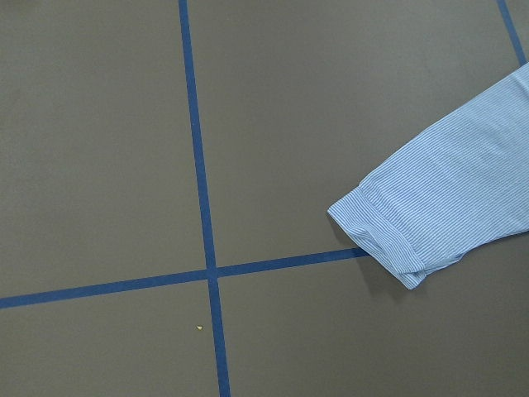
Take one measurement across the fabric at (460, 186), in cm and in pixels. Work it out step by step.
Real size ≈ 13.7 cm
Edge pixels: (424, 131), (494, 239)
Apparent size = √((494 - 424)² + (239 - 131)²) = 129 px
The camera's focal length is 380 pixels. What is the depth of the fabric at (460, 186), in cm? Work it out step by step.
Depth = focal length × real size / apparent size = 380 × 13.7 / 129 = 40.4 cm
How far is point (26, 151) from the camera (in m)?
0.409
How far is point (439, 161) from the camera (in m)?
0.423
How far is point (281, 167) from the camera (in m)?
0.417
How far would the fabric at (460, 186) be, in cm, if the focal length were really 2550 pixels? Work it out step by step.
Depth = focal length × real size / apparent size = 2550 × 13.7 / 129 = 270.8 cm
